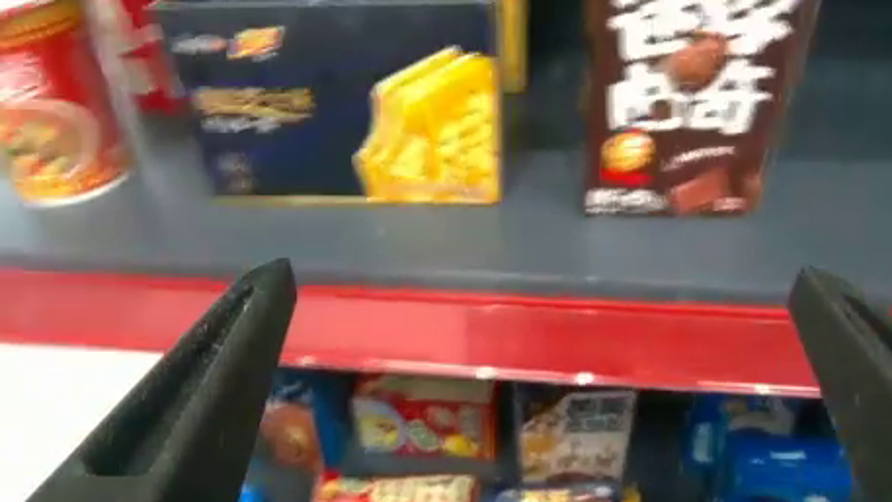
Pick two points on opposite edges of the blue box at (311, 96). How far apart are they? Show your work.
Physical size: about 14.7 cm
Edge pixels: (188, 103), (502, 86)
Apparent size = sqrt((502 - 188)^2 + (103 - 86)^2) = 314 px
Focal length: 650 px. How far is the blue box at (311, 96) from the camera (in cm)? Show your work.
Depth = focal length * physical size / apparent size = 650 * 14.7 / 314 = 30.4 cm
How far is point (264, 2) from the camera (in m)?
0.273
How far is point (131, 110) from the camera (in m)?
0.415
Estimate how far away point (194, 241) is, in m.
0.315
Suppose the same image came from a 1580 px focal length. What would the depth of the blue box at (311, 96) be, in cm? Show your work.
Depth = focal length * physical size / apparent size = 1580 * 14.7 / 314 = 74.0 cm
